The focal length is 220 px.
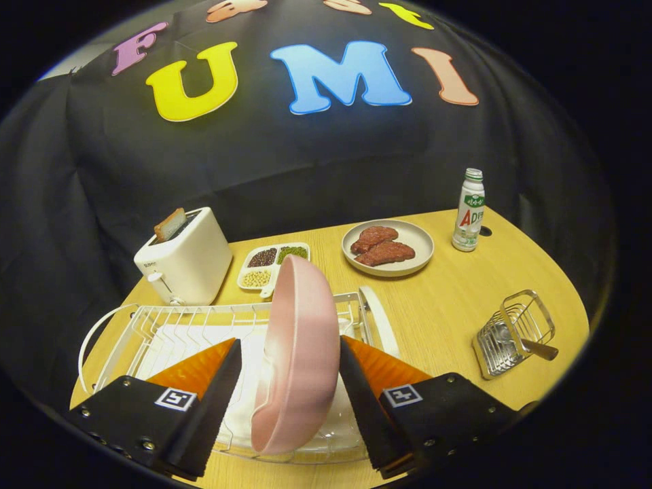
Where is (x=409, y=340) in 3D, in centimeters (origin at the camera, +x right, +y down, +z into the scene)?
(13.1, 16.0, 28.7)

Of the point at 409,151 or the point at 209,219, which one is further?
the point at 409,151

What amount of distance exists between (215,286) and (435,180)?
730 mm

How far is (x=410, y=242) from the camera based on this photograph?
1.740 ft

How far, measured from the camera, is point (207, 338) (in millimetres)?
317

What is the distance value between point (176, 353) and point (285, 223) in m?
0.528

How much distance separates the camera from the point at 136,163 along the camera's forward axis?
49.5cm

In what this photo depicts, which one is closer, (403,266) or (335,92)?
(403,266)

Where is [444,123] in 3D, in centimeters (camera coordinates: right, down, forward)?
(40.7, -44.5, 54.3)

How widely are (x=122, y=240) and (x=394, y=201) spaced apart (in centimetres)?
104.5

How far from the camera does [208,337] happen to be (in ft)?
1.046

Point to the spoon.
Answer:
(538,348)

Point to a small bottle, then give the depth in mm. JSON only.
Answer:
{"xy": [469, 210], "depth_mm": 411}

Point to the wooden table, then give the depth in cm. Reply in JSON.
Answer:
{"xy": [446, 305], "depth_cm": 33.5}

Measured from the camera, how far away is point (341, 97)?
0.504m

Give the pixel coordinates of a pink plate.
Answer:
[298,305]

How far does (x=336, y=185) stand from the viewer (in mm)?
650

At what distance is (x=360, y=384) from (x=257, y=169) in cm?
64.7

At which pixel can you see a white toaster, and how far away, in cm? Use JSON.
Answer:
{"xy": [185, 261], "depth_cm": 33.6}

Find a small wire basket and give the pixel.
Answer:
(514, 333)

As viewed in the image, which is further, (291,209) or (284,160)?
(291,209)

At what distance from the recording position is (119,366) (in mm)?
224

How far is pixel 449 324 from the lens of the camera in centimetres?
29.7
